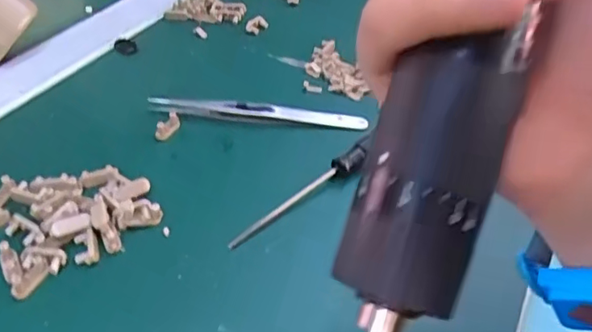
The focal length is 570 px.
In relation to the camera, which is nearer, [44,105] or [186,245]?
[186,245]

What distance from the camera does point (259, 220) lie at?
28.2 centimetres

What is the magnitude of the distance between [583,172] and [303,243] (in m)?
0.14

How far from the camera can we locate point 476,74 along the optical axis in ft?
0.47

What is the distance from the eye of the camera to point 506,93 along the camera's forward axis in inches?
5.75

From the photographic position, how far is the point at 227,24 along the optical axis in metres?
0.42

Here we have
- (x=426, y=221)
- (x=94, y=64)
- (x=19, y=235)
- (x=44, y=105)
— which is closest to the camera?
(x=426, y=221)

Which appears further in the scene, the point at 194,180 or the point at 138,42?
the point at 138,42

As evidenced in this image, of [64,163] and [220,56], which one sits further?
[220,56]

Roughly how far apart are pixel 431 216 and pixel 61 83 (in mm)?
296

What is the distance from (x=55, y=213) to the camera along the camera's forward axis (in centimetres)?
27.0

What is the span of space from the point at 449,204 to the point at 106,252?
177mm

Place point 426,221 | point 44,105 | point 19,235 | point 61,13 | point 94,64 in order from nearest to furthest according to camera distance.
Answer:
point 426,221
point 19,235
point 44,105
point 94,64
point 61,13

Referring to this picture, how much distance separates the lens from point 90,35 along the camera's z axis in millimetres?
410

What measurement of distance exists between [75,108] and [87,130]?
25mm

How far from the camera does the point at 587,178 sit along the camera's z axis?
0.559 feet

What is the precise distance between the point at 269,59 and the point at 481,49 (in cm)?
26.6

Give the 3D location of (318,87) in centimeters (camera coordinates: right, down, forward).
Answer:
(1.5, -5.1, 36.8)

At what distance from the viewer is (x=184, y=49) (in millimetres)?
400

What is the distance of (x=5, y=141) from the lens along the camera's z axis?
0.32 m

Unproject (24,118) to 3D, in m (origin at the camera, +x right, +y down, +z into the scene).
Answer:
(-0.161, -0.028, 0.337)

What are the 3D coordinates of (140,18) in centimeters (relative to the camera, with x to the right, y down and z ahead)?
(-11.6, -11.0, 42.5)

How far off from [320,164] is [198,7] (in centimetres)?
19.3
